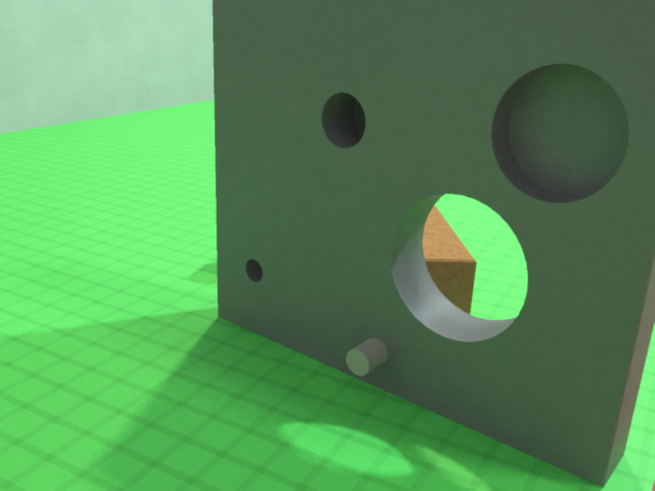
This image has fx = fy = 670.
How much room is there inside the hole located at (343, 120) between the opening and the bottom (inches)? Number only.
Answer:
0.7
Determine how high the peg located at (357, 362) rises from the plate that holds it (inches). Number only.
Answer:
0.4
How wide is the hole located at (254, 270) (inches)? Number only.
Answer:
0.4
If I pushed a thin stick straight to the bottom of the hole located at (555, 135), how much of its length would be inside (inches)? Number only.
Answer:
0.5
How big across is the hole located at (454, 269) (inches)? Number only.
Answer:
1.9
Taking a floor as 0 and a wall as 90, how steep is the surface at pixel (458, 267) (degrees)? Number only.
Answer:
90
